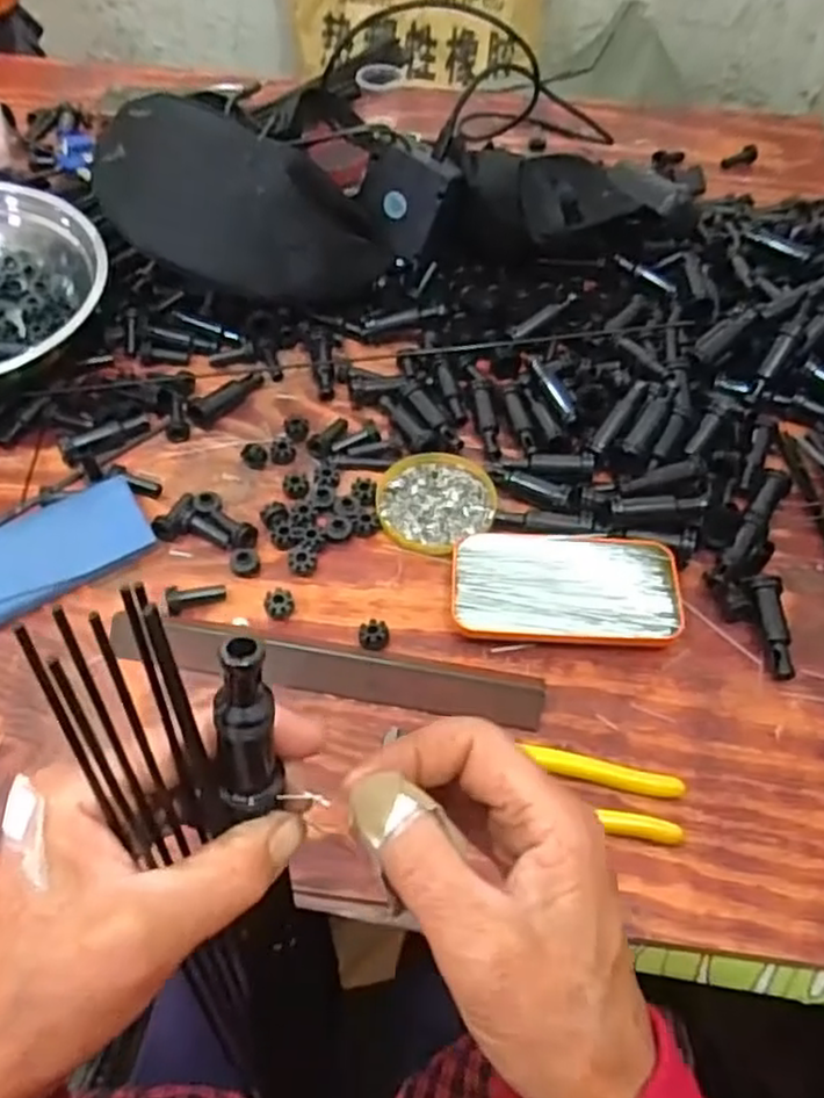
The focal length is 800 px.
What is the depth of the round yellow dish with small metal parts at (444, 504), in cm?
57.1
